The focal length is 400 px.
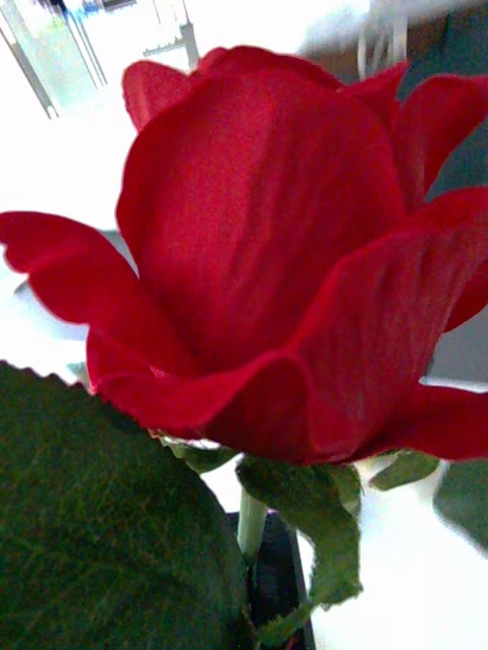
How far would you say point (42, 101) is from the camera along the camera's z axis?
1524mm

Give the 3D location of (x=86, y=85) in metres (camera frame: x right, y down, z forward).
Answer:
(-0.564, -0.895, 1.467)

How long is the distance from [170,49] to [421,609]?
5.337 ft

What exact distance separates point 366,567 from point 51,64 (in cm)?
177.6

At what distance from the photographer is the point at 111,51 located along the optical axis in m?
1.380

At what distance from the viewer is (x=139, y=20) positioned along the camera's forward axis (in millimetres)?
1309

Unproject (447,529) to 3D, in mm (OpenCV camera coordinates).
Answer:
(152, 149, 289)

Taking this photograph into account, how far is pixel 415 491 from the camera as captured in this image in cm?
31.4

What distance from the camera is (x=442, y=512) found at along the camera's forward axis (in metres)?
0.294

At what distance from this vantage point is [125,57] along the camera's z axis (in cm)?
138.9

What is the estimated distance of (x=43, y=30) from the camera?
4.437ft

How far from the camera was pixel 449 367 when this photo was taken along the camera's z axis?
0.397m

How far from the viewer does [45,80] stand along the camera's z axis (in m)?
1.468

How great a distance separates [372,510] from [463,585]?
0.071 m

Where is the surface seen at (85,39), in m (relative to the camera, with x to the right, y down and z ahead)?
(-0.528, -0.993, 1.362)

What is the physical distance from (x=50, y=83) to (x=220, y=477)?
167.2 centimetres
